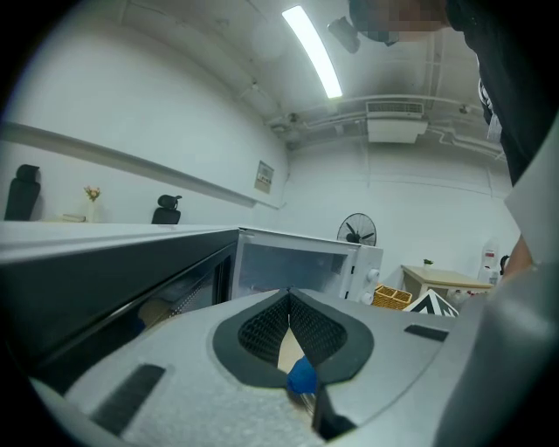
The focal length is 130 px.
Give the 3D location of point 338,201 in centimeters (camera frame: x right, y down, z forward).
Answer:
(100.8, -40.5, 230.6)

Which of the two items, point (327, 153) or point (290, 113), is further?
point (327, 153)

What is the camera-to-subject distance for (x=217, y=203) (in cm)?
187.1

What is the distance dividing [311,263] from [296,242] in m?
0.230

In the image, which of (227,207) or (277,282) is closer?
(277,282)

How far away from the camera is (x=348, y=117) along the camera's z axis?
1815 mm

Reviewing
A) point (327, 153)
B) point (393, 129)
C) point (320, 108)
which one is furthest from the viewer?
point (327, 153)

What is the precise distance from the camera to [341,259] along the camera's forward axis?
0.361 metres

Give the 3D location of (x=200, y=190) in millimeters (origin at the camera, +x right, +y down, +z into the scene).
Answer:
(-1145, -450, 1623)

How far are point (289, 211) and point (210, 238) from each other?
8.945 ft

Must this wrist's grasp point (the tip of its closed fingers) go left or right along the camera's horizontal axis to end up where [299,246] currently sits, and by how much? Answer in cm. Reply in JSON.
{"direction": "right", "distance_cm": 2.8}

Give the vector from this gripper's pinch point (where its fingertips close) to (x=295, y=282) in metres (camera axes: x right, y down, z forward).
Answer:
(0.040, 0.183, 0.388)

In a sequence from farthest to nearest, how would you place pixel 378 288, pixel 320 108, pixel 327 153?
pixel 327 153 → pixel 320 108 → pixel 378 288

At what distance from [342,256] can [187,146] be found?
192.7cm

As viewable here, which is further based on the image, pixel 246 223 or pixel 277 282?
pixel 246 223

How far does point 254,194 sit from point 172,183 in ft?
4.352

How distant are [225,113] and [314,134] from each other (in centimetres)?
182.6

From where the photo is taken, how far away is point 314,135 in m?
2.538

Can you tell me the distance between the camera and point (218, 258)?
136 millimetres

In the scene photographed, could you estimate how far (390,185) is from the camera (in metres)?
1.844

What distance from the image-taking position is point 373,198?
1988 millimetres

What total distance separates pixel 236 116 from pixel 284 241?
238.0cm

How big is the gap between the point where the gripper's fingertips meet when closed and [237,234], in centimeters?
14.6

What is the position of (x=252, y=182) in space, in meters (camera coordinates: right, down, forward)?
(-0.544, -0.734, 2.255)

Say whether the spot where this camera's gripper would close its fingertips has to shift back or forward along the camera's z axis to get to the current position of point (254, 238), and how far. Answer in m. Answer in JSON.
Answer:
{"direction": "forward", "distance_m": 0.158}

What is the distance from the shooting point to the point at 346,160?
229.1 centimetres

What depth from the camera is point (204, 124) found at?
53.61 inches
